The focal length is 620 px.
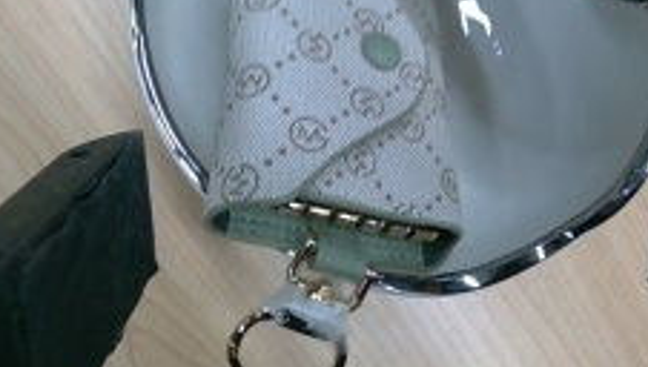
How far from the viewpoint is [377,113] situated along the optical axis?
140mm

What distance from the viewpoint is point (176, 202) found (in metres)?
0.21

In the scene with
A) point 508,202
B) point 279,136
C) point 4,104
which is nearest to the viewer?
point 279,136

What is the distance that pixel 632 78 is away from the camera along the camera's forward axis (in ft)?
0.45

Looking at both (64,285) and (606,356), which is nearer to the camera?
(64,285)

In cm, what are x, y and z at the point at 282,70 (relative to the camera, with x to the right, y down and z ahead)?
(-0.9, -2.5, 13.7)

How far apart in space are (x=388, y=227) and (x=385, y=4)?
0.182 ft

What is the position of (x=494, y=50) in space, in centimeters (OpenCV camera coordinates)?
(5.1, -4.0, 18.1)

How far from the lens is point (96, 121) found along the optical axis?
0.683ft

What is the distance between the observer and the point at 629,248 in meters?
0.25

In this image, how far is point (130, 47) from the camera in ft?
0.68

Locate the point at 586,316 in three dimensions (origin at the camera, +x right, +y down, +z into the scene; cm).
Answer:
(10.5, 5.3, 25.1)

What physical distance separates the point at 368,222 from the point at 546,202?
0.155 ft

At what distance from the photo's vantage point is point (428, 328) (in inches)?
9.35

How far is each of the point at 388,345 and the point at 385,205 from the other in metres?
0.11

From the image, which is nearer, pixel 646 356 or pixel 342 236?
pixel 342 236

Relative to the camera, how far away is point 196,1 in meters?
0.15

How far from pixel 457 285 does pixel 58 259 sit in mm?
93

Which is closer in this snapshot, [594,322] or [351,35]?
[351,35]

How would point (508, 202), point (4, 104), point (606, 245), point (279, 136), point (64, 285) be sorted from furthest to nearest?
point (606, 245) > point (4, 104) > point (508, 202) > point (279, 136) > point (64, 285)

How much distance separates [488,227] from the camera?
0.16 m

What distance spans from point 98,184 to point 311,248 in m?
0.07

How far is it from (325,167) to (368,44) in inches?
1.33
